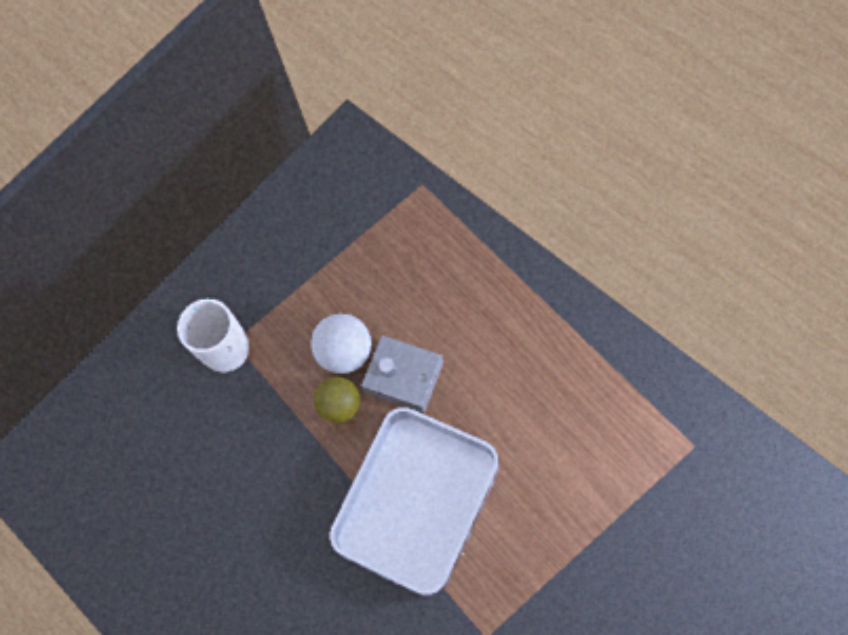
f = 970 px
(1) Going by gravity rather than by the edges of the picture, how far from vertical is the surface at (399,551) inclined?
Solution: approximately 90 deg
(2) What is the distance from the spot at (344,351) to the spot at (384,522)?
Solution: approximately 21cm
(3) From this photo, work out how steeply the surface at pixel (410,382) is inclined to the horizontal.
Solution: approximately 1 deg
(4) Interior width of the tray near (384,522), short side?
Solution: approximately 14cm
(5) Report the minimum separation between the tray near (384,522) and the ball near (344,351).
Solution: approximately 7cm
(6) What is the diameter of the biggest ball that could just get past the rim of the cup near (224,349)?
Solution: approximately 6cm
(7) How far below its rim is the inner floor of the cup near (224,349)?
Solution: approximately 9cm
